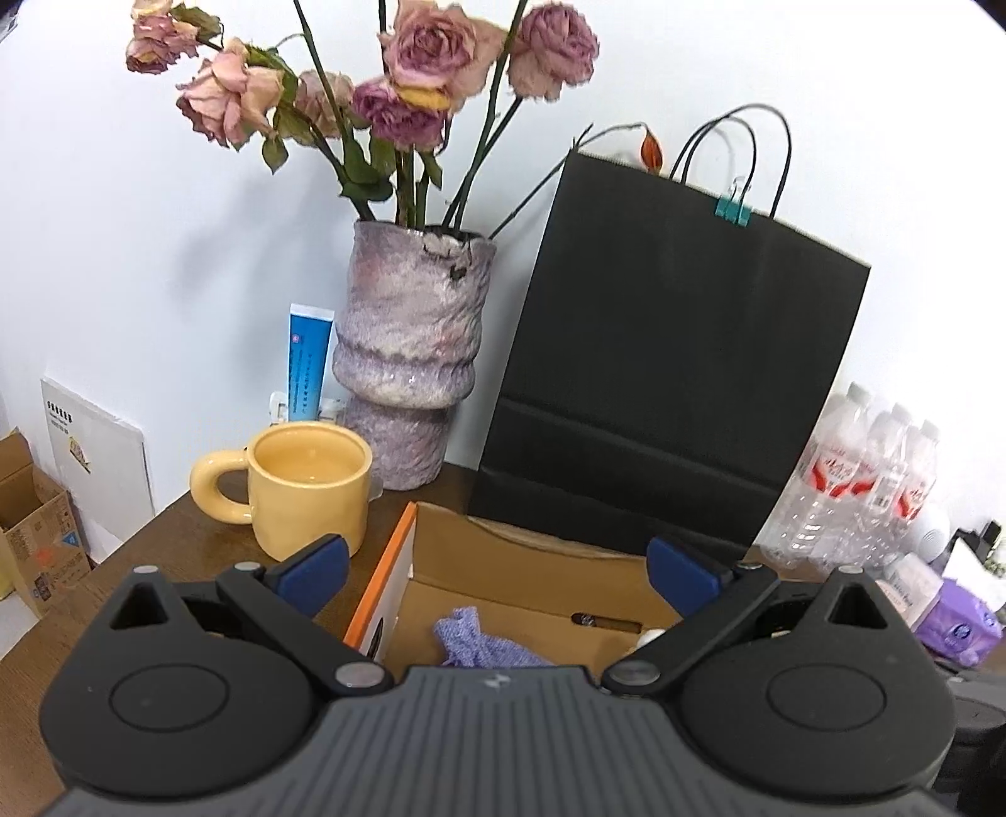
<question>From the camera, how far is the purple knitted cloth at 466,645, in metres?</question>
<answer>0.243 metres</answer>
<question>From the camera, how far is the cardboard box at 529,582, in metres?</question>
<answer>0.324 metres</answer>
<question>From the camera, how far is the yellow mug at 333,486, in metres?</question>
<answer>0.298 metres</answer>
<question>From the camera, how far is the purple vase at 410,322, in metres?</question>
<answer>0.358 metres</answer>
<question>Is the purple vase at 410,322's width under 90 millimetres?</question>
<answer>no</answer>
